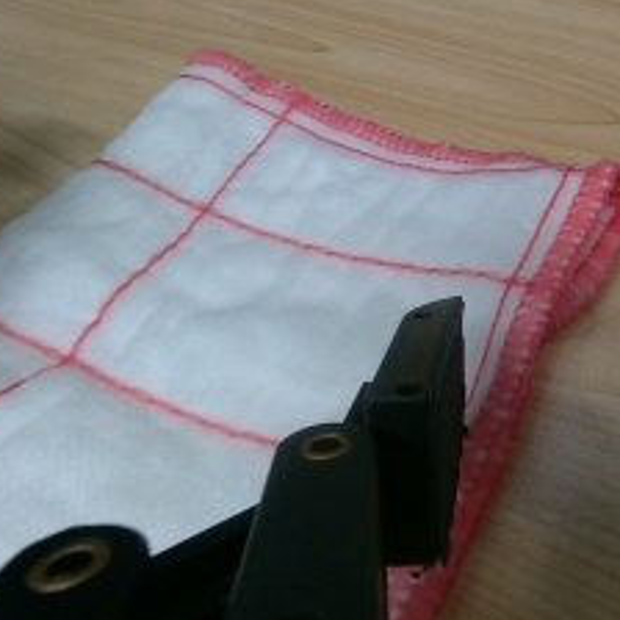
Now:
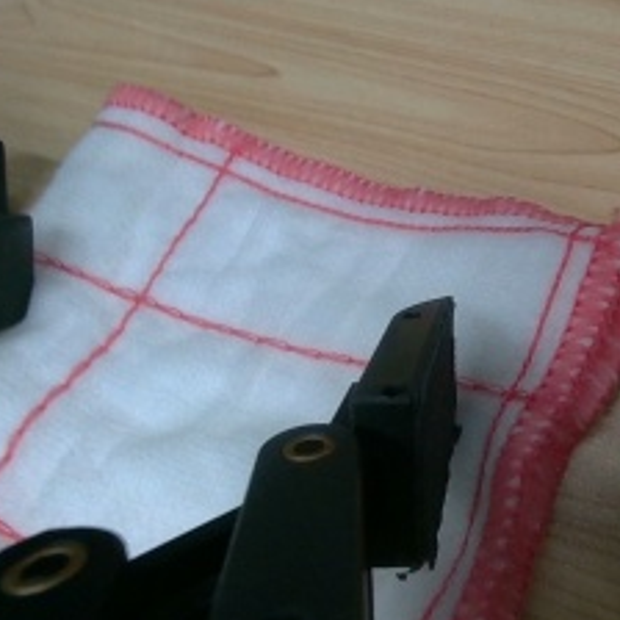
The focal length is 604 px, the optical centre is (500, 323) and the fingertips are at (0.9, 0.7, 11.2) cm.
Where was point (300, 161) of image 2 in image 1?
[346, 117]
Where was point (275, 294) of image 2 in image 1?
[321, 213]
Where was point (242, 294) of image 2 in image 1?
[293, 211]
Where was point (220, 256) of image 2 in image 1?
[276, 181]
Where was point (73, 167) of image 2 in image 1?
[157, 106]
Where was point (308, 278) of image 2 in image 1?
[349, 202]
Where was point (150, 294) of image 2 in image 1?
[215, 206]
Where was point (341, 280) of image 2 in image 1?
[376, 206]
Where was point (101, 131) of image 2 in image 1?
[183, 81]
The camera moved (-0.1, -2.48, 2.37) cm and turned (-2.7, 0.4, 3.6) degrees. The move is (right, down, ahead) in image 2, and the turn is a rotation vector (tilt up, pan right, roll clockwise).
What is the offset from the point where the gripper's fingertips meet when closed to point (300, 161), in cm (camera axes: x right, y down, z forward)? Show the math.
Match in image 1: (346, 117)
Lens distortion: small
Without the rotation = (346, 117) rotated by (2.7, -0.4, -3.6) degrees = (325, 95)
Disparity in y = 95 - 161 = -66 px
Pixels from centre = 95 - 323 = -228 px
Depth = (focal length * move down - pixels from centre * move ahead) / disparity = (604 * (-2.48) - (-228) * 2.37) / (-66) = (-1497.92 - (-540.36)) / (-66) = -957.56 / (-66) = 14.5 cm
Right of the camera = (x - centre x) * depth / focal length = (300 - 500) * 14.5 / 604 = -4.8 cm
Down from the camera = (y - centre y) * depth / focal length = (161 - 323) * 14.5 / 604 = -3.9 cm
From the fingertips = (right, down, depth) - fingertips = (-4.8, -3.9, 14.5) - (0.9, 0.7, 11.2) = (-5.7, -4.6, 3.3) cm
Between the fingers? no
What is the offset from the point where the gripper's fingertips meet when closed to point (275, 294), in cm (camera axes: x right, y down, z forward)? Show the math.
Match in image 1: (321, 213)
Lens distortion: small
Without the rotation = (321, 213) rotated by (2.7, -0.4, -3.6) degrees = (307, 195)
Disparity in y = 195 - 294 = -99 px
Pixels from centre = 195 - 323 = -128 px
Depth = (focal length * move down - pixels from centre * move ahead) / disparity = (604 * (-2.48) - (-128) * 2.37) / (-99) = (-1497.92 - (-303.36)) / (-99) = -1194.56 / (-99) = 12.1 cm
Right of the camera = (x - centre x) * depth / focal length = (275 - 500) * 12.1 / 604 = -4.5 cm
Down from the camera = (y - centre y) * depth / focal length = (294 - 323) * 12.1 / 604 = -0.6 cm
From the fingertips = (right, down, depth) - fingertips = (-4.5, -0.6, 12.1) - (0.9, 0.7, 11.2) = (-5.4, -1.3, 0.9) cm
Between the fingers? no
